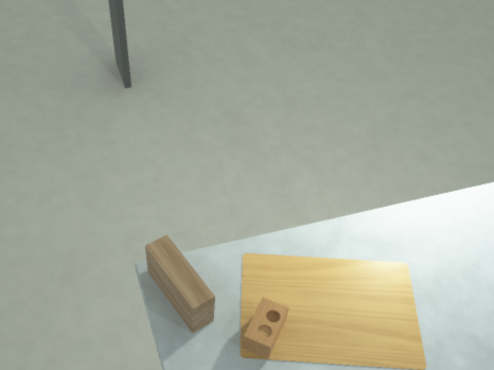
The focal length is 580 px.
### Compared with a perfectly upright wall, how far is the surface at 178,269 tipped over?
90°

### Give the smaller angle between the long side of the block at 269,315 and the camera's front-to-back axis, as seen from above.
18°

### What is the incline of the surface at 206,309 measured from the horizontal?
90°

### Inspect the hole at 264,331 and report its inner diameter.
23 mm

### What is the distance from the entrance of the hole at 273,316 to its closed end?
11 mm

